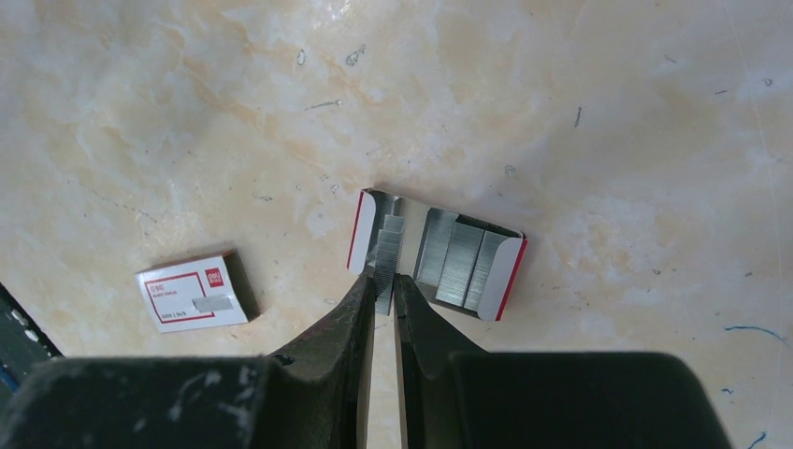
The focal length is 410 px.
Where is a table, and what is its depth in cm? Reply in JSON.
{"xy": [580, 112], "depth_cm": 14.7}
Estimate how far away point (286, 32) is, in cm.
17.4
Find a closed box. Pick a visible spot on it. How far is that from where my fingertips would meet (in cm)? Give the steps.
Where the fingertips would meet: at (385, 283), depth ~ 14.9 cm
Closed box: at (196, 292), depth ~ 21.8 cm
Forward = object depth - fingertip depth = 21.8 - 14.9 = 6.9 cm
Right of the fingertips ~ -10.4 cm
Down from the fingertips ~ 1.5 cm
Total distance = sqrt(forward**2 + right**2 + down**2) = sqrt(6.9**2 + (-10.4)**2 + 1.5**2) = 12.6 cm
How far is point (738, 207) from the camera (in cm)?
14.0
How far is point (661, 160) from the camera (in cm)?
14.4
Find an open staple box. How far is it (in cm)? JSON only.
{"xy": [509, 281], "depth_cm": 16.7}
